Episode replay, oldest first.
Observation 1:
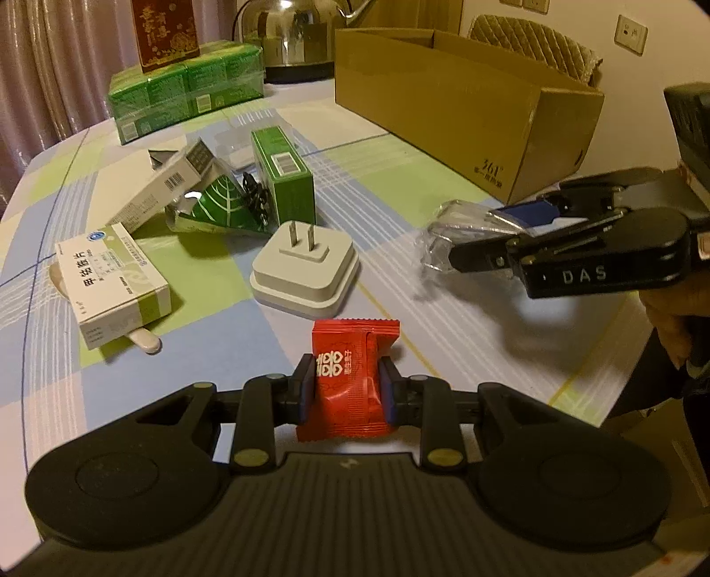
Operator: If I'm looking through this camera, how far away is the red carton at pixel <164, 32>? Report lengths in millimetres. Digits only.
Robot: 371
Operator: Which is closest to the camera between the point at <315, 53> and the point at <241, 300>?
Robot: point at <241, 300>
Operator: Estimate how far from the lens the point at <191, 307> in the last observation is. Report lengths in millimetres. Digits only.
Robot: 240
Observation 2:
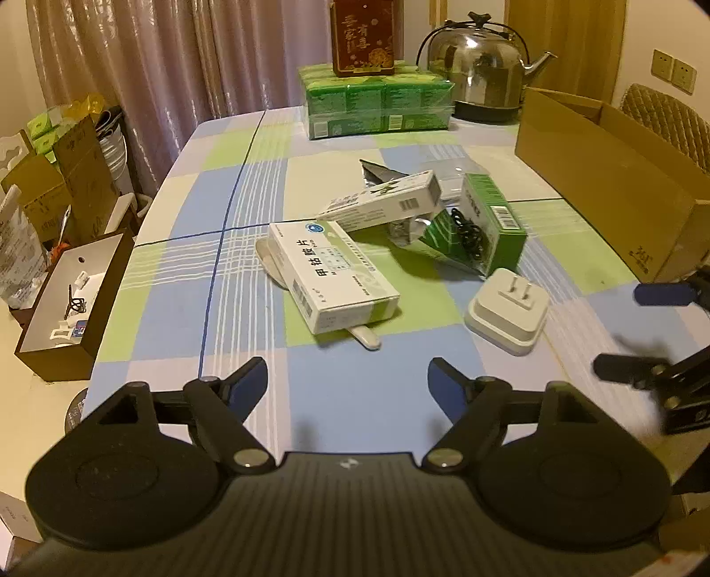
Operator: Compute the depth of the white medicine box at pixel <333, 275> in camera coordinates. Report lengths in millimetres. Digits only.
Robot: 259
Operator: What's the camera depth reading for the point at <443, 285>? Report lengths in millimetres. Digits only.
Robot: 296
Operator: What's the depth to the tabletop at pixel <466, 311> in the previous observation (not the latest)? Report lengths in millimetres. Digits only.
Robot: 240
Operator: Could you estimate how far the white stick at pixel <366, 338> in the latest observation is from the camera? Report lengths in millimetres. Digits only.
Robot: 252
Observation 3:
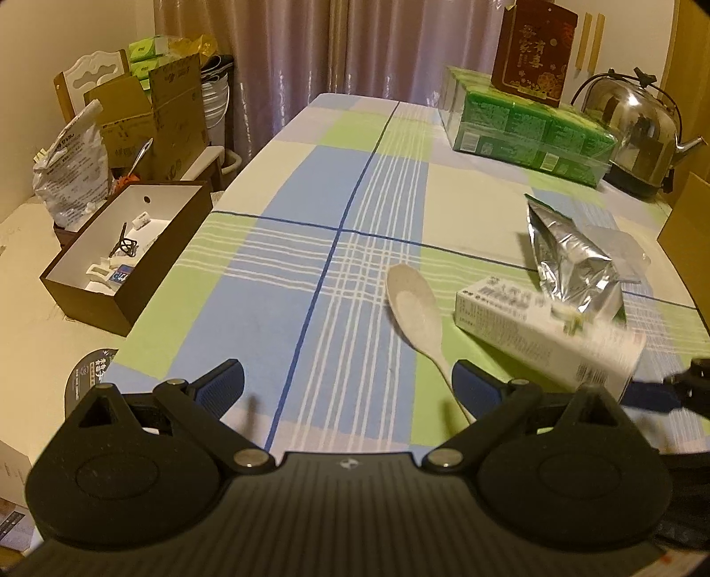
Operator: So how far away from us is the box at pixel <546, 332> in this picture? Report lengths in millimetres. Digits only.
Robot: 163
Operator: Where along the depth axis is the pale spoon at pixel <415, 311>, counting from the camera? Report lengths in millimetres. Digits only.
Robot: 218
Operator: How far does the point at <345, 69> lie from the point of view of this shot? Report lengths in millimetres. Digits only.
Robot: 1183
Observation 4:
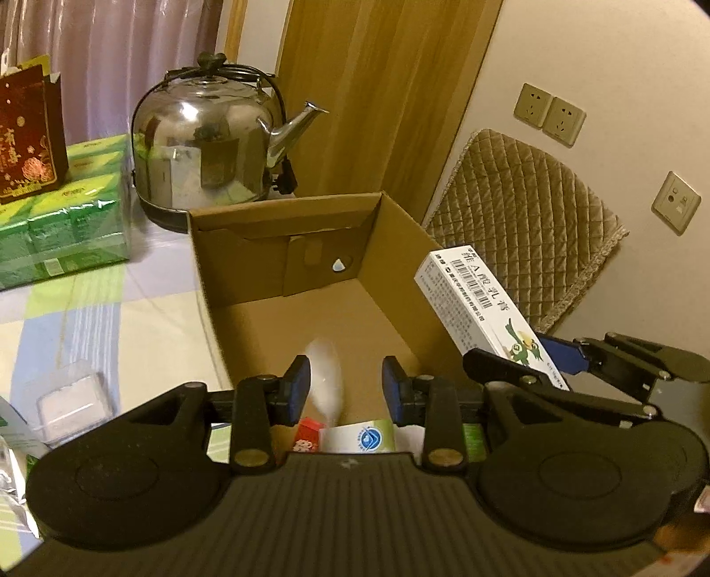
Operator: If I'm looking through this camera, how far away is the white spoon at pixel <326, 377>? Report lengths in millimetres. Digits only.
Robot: 322
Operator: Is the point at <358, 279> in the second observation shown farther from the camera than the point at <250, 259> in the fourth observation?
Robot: nope
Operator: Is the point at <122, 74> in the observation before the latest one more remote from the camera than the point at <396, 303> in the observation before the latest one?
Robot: yep
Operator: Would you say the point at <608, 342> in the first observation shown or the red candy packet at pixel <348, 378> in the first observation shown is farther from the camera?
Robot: point at <608, 342> in the first observation shown
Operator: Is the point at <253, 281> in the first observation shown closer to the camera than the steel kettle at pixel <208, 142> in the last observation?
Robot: yep
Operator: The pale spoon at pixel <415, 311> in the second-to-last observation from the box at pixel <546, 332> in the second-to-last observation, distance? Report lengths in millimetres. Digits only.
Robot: 88
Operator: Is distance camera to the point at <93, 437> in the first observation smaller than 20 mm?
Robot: nope
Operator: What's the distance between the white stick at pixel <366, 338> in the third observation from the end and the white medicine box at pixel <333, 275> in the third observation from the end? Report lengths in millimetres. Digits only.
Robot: 55
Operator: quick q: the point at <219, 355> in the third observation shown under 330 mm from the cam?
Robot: yep
